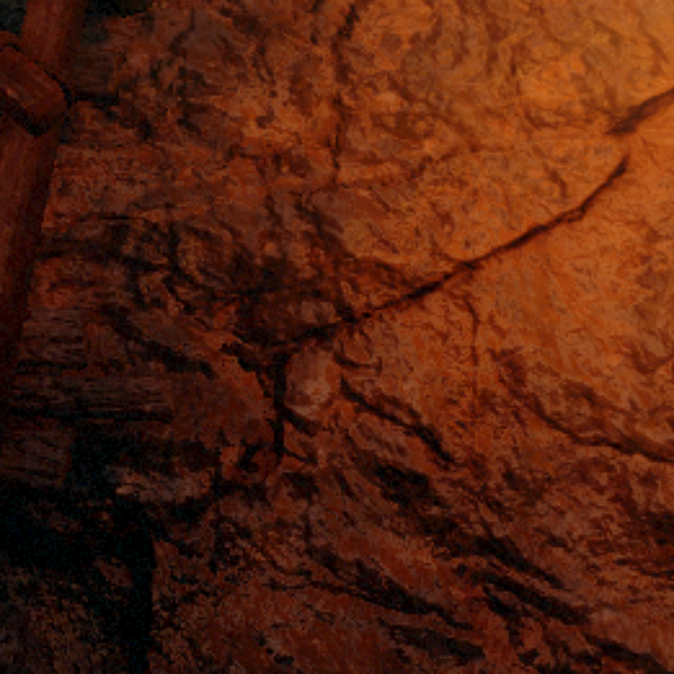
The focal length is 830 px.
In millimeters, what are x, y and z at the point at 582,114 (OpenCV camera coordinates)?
(1167, -1072, 4059)

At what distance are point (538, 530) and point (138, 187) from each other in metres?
2.26

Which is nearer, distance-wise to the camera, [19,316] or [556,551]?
[19,316]

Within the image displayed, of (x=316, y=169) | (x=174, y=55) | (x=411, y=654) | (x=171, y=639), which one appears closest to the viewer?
(x=171, y=639)

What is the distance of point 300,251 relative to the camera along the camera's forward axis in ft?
11.9

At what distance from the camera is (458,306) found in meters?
3.45

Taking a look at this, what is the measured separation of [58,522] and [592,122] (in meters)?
3.03

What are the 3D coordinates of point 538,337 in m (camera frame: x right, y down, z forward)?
(0.82, 0.00, 3.47)

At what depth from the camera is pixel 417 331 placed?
134 inches

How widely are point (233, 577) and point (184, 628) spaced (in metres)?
0.25

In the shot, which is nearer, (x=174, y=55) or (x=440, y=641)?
(x=440, y=641)

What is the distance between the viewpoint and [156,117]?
3.92 metres

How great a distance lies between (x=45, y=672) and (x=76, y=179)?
2.09m

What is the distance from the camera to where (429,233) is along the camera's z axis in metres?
3.64

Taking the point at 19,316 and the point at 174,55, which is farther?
the point at 174,55

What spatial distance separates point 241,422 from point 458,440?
2.83ft

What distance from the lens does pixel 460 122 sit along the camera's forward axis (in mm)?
3932

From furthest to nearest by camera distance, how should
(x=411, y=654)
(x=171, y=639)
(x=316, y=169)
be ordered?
(x=316, y=169) > (x=411, y=654) > (x=171, y=639)

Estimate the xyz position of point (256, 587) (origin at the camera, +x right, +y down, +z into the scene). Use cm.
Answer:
(-31, 93, 307)

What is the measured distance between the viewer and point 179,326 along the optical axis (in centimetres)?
346

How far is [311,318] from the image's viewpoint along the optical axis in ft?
11.4

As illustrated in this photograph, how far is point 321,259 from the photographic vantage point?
11.8 feet

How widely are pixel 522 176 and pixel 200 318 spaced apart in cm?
165
